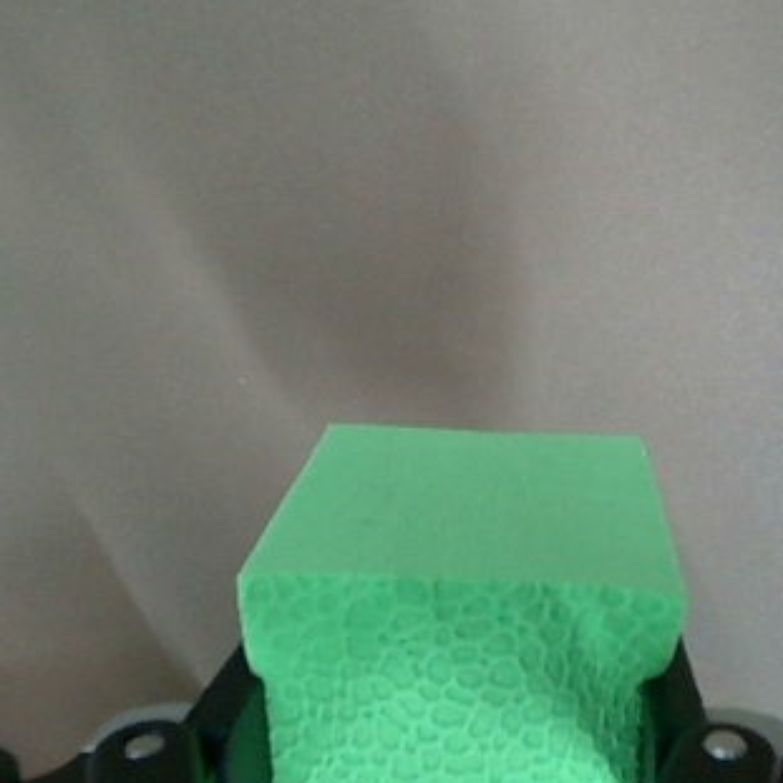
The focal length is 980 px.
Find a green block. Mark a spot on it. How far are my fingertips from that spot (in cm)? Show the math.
Where the fingertips would meet: at (465, 694), depth: about 16.4 cm
Green block: at (464, 602), depth: about 12.8 cm
Ahead = object depth - fingertip depth = 12.8 - 16.4 = -3.6 cm
Right of the fingertips: about 0.2 cm
Down from the fingertips: about -2.6 cm
Straight-line distance = sqrt(ahead^2 + right^2 + down^2) = sqrt((-3.6)^2 + 0.2^2 + (-2.6)^2) = 4.4 cm
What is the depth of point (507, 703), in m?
0.130
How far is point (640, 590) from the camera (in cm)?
12.9
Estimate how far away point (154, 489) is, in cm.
29.2
